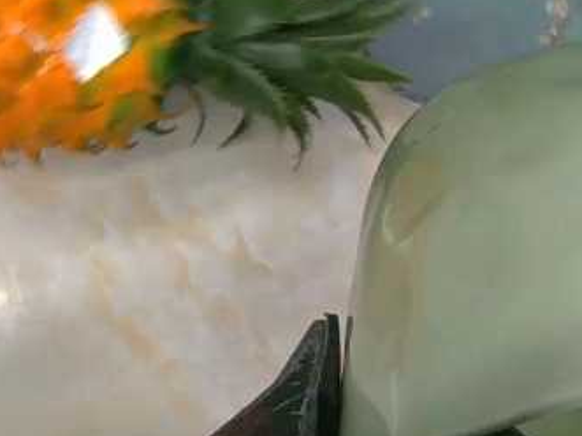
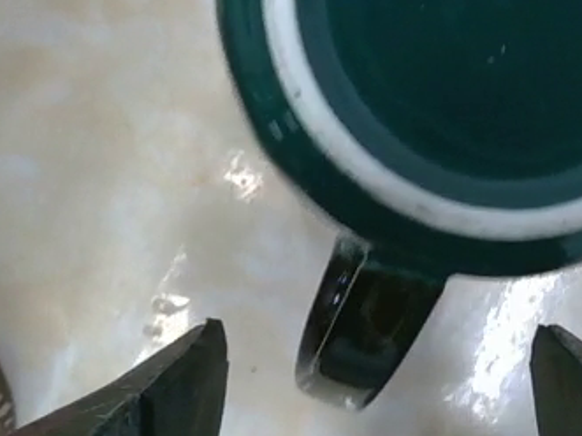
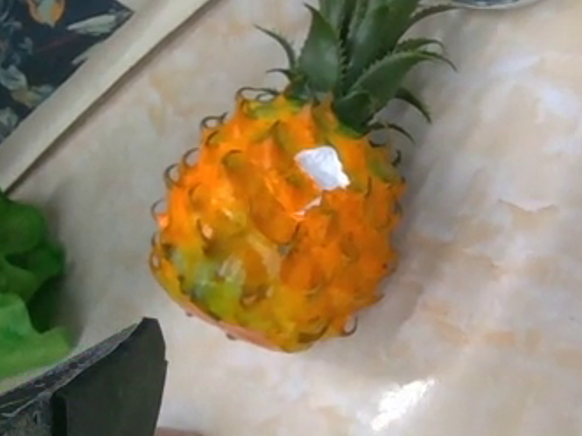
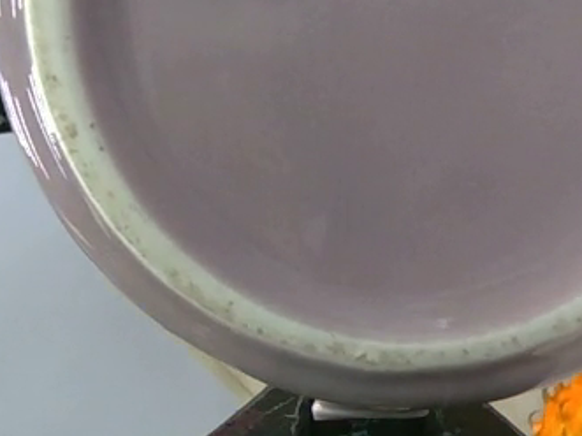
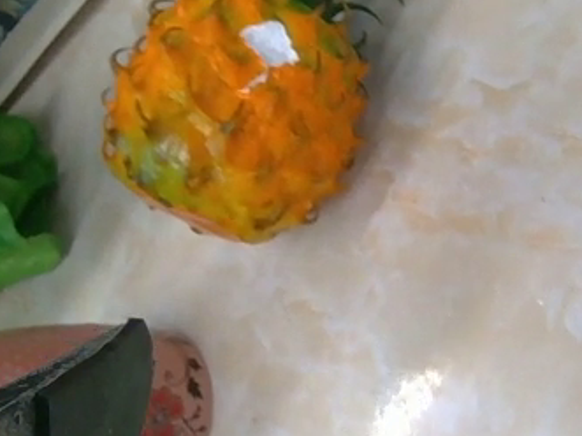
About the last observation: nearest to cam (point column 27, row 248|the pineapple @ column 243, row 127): pineapple @ column 243, row 127
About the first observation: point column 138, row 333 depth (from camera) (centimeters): 31.4
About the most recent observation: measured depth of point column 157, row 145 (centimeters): 28.6
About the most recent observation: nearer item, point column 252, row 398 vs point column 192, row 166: point column 192, row 166
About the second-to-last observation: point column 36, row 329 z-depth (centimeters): 75.2
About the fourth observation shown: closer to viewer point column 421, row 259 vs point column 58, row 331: point column 421, row 259
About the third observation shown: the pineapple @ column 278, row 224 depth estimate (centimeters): 29.2
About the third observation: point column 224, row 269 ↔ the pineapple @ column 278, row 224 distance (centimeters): 2.7
